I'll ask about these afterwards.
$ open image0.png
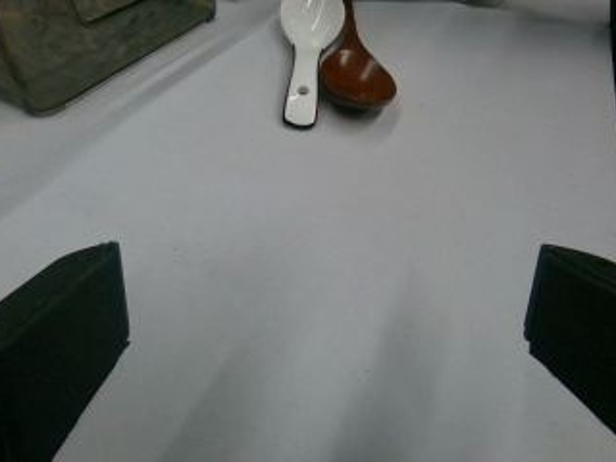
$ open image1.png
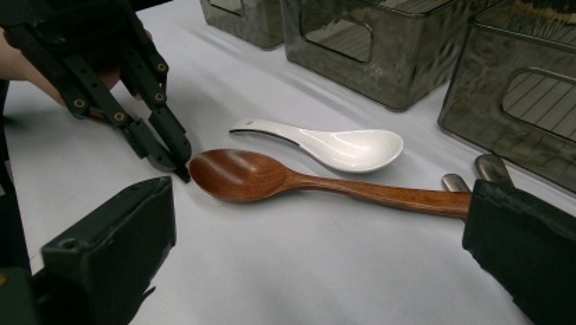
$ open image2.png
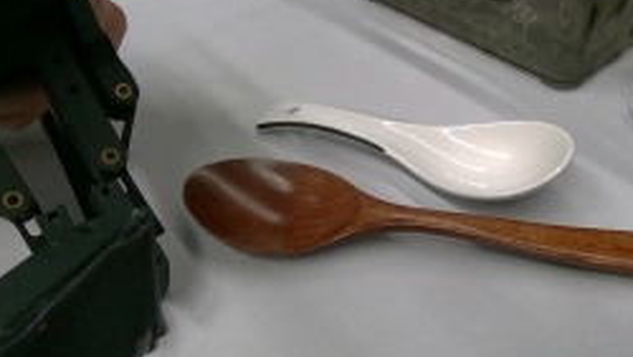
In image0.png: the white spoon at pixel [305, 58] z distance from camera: 0.235 m
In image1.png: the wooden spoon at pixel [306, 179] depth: 0.188 m
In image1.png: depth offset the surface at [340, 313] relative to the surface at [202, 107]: -0.137 m
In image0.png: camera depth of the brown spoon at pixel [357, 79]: 0.213 m
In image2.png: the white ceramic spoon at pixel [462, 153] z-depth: 0.201 m
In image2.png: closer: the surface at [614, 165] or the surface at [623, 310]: The surface at [623, 310]
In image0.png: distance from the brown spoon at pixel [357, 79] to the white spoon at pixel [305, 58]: 0.040 m
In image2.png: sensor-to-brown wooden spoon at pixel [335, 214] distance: 0.191 m
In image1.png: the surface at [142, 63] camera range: 0.207 m
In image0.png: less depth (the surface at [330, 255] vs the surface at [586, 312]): The surface at [586, 312]
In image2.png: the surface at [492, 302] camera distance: 0.168 m
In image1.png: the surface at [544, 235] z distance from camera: 0.063 m
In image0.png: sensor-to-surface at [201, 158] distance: 0.190 m
